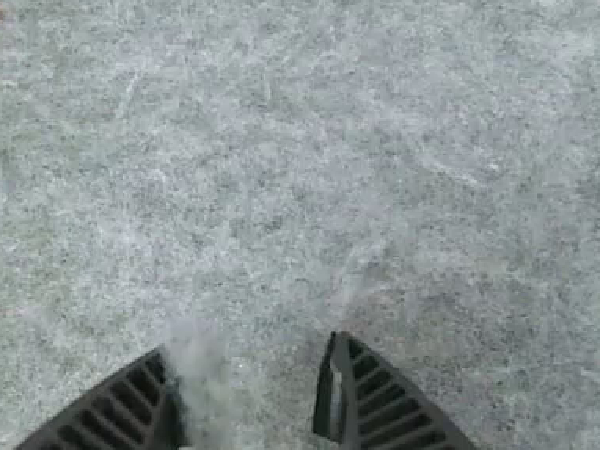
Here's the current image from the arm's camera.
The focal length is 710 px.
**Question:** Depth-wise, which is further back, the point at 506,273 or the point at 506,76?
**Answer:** The point at 506,76.

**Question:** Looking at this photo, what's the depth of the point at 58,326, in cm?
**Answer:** 18.8 centimeters.

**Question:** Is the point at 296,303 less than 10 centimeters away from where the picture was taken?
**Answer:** No.

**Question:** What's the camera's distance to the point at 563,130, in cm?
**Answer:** 21.1 centimeters.

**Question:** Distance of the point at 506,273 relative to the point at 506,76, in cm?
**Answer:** 6.5 centimeters.

